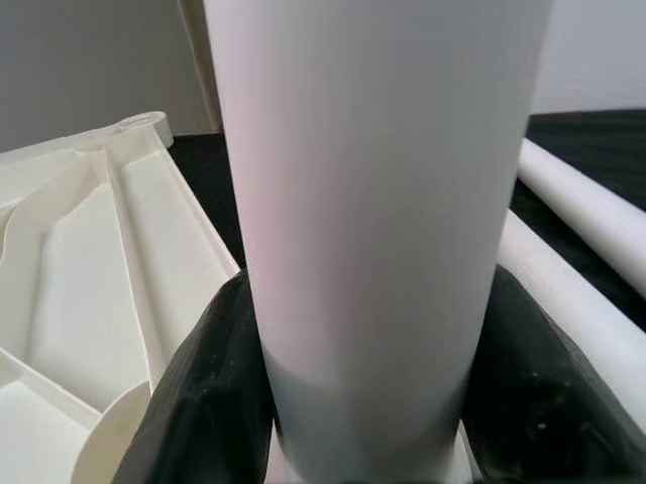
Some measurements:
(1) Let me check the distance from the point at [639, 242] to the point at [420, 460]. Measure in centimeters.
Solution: 22.3 centimeters.
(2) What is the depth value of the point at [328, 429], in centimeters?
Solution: 6.3 centimeters.
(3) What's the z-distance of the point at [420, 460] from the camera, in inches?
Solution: 2.6 inches.
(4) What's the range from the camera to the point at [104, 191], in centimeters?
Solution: 40.7 centimeters.
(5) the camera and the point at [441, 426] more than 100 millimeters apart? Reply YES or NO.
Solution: NO.
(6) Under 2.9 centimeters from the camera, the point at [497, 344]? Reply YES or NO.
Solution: NO.
